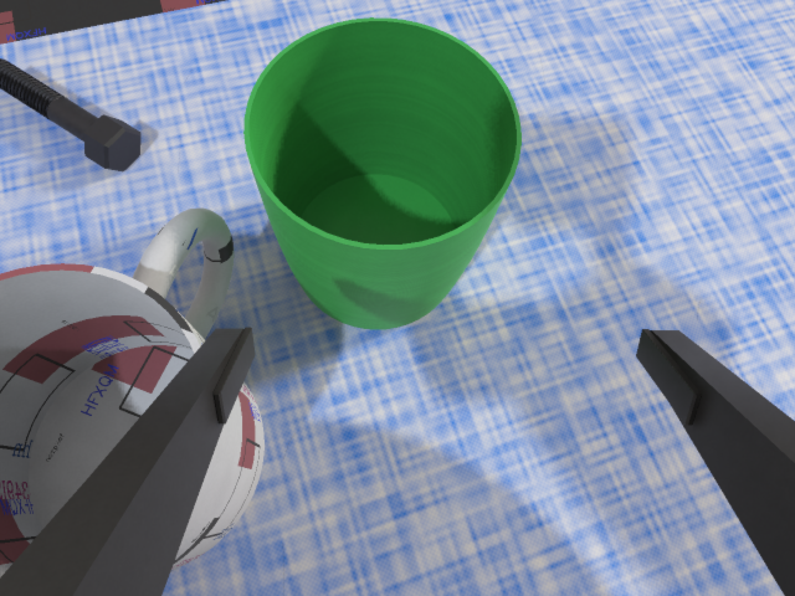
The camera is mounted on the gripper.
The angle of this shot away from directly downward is 20 degrees.
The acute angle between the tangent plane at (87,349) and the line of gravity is 0 degrees.
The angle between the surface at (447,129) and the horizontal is 88 degrees.
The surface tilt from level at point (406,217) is 0 degrees.
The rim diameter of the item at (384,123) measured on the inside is 7.4cm.
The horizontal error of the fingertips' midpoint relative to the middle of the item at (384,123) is 6.9cm.
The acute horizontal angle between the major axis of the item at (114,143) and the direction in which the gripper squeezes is 33 degrees.
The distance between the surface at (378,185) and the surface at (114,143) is 10.7cm.
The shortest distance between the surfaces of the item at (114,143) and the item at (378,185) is 7.3cm.
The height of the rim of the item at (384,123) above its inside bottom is 7.8cm.
